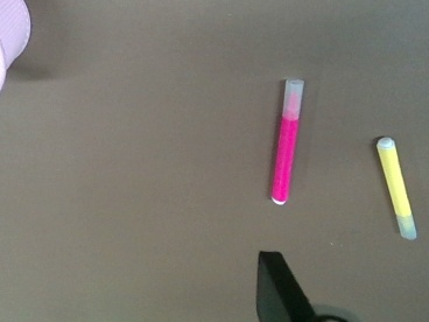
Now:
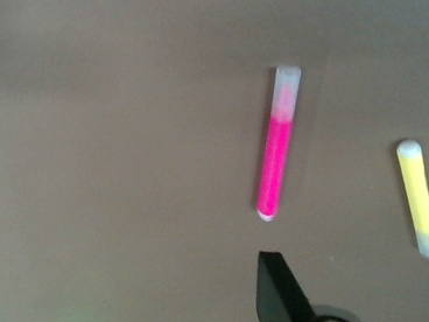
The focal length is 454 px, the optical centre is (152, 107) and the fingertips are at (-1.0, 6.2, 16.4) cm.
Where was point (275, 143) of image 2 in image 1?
[286, 139]
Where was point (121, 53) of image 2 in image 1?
[172, 68]
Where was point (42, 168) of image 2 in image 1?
[103, 164]
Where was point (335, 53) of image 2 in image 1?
[327, 69]
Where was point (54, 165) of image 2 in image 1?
[113, 161]
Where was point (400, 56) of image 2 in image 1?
[374, 71]
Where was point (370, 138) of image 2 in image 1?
[356, 136]
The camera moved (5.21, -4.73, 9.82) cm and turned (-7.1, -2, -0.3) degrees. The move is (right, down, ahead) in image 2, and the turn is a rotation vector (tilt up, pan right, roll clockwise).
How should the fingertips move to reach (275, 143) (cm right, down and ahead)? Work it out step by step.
Same point in image 1: (286, 139)
Lens distortion: small
Without the rotation = (286, 139) rotated by (7.1, 2, 0.3) degrees = (303, 83)
Shift in y = 83 - 143 = -60 px
Pixels from centre = 83 - 107 = -24 px
Depth = (focal length × move down - pixels from centre × move ahead) / shift = (454 × (-4.73) - (-24) × 9.82) / (-60) = (-2147.42 - (-235.68)) / (-60) = -1911.74 / (-60) = 31.9 cm
Right of the camera = (x - centre x) × depth / focal length = (275 - 152) × 31.9 / 454 = 8.6 cm
Down from the camera = (y - centre y) × depth / focal length = (143 - 107) × 31.9 / 454 = 2.5 cm
Offset = (right, down, depth) - fingertips = (8.6, 2.5, 31.9) - (-1.0, 6.2, 16.4) = (9.6, -3.7, 15.5) cm
Between the fingers? no
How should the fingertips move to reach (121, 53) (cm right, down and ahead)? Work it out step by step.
Same point in image 1: (172, 68)
Lens distortion: small
Without the rotation = (172, 68) rotated by (7.1, 2, 0.3) degrees = (189, 10)
Shift in x = 189 - 121 = 68 px
Pixels from centre = 189 - 152 = 37 px
Depth = (focal length × move right - pixels from centre × move ahead) / shift = (454 × 5.21 - 37 × 9.82) / 68 = (2365.34 - 363.34) / 68 = 2002 / 68 = 29.4 cm
Right of the camera = (x - centre x) × depth / focal length = (121 - 152) × 29.4 / 454 = -2.0 cm
Down from the camera = (y - centre y) × depth / focal length = (53 - 107) × 29.4 / 454 = -3.5 cm
Offset = (right, down, depth) - fingertips = (-2.0, -3.5, 29.4) - (-1.0, 6.2, 16.4) = (-1.0, -9.7, 13.0) cm
Between the fingers? no
